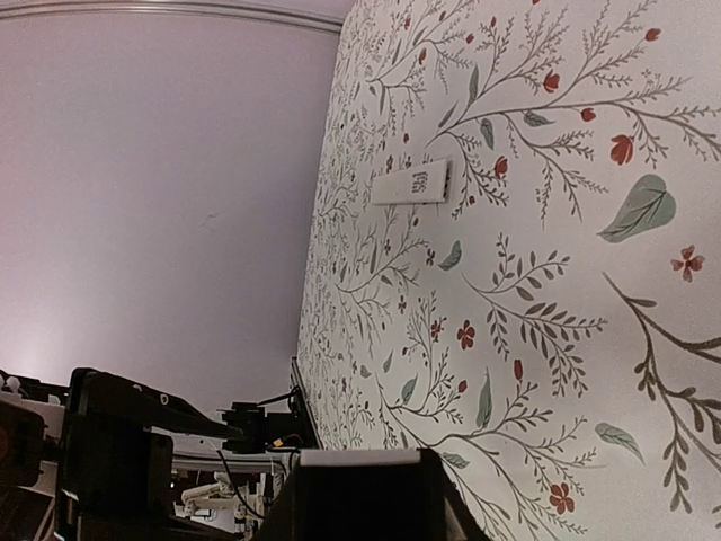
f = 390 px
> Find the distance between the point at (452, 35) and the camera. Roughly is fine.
~24 cm
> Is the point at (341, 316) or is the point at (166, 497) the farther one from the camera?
the point at (341, 316)
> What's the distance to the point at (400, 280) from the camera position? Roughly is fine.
~30 cm
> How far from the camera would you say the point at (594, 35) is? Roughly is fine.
~12 cm
